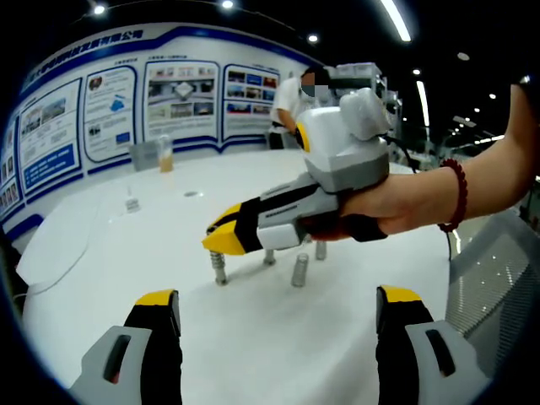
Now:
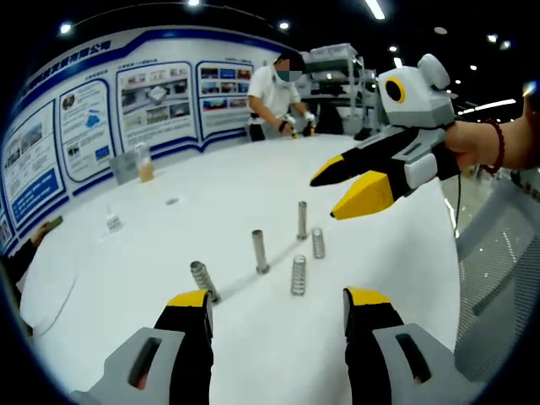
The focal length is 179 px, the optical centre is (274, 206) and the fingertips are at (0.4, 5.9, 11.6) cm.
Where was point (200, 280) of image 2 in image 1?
[215, 260]
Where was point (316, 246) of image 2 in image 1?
[319, 249]
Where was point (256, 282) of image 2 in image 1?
[261, 271]
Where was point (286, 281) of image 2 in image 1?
[288, 274]
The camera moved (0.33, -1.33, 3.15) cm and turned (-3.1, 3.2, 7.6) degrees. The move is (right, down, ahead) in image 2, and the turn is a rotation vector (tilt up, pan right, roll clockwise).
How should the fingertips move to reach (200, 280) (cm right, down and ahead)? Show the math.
Match in image 1: (215, 260)
Lens distortion: too large to triangulate
Estimated depth ≈ 14.9 cm
Right of the camera ≈ -7.0 cm
Down from the camera ≈ 7.0 cm
Offset = (right, down, depth) - fingertips = (-7.0, 7.0, 14.9) - (0.4, 5.9, 11.6) = (-7.4, 1.1, 3.3) cm
If I closed now, would that point be between the fingertips? no
